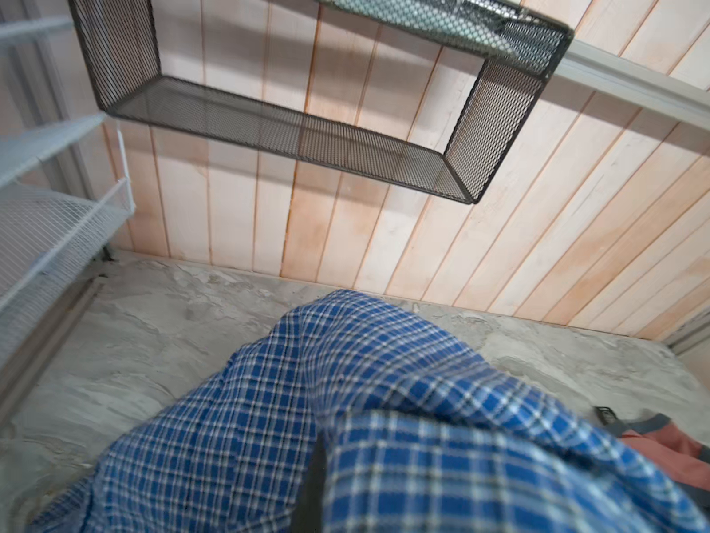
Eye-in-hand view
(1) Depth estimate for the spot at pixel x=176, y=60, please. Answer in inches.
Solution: I'd estimate 13.0 in.
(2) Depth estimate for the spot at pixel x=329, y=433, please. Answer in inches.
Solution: I'd estimate 2.8 in.
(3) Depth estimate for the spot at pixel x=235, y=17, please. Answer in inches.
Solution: I'd estimate 12.4 in.
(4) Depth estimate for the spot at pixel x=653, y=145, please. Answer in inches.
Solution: I'd estimate 17.6 in.
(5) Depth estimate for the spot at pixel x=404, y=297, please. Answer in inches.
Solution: I'd estimate 22.9 in.
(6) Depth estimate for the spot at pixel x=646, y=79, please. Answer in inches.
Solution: I'd estimate 13.6 in.
